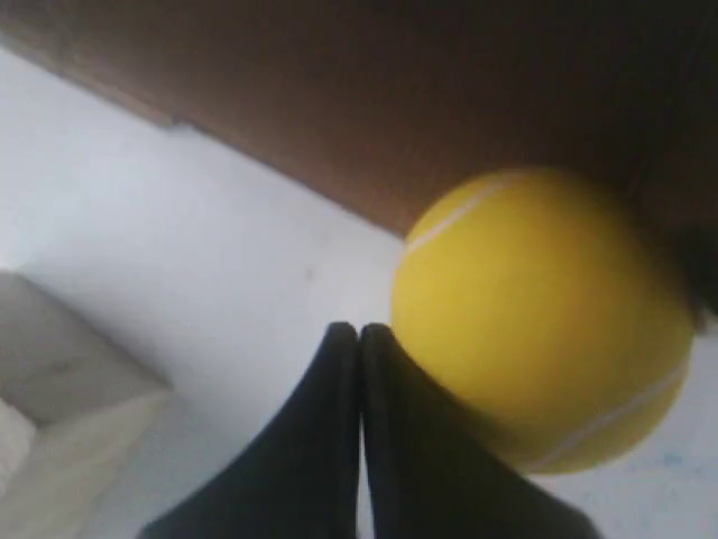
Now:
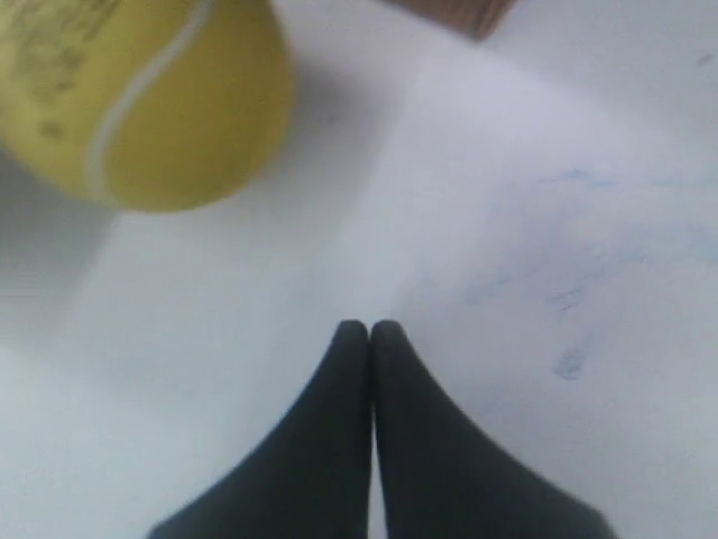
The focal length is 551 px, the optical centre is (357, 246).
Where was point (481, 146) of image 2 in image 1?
hidden
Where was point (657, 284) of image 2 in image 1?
out of view
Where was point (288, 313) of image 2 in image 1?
out of view
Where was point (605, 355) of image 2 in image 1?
out of view
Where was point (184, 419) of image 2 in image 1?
out of view
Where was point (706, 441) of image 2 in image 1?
out of view
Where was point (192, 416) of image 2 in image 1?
out of view
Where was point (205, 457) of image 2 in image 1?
out of view
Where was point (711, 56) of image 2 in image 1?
out of view
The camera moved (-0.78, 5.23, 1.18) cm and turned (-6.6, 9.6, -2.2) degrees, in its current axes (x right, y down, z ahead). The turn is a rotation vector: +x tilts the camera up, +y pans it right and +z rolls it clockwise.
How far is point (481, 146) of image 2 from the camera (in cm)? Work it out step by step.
Match in image 1: hidden, so can't triangulate
Estimated depth ≈ 14.6 cm
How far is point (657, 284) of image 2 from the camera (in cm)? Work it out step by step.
Match in image 1: out of view, so can't triangulate
Estimated depth ≈ 14.6 cm
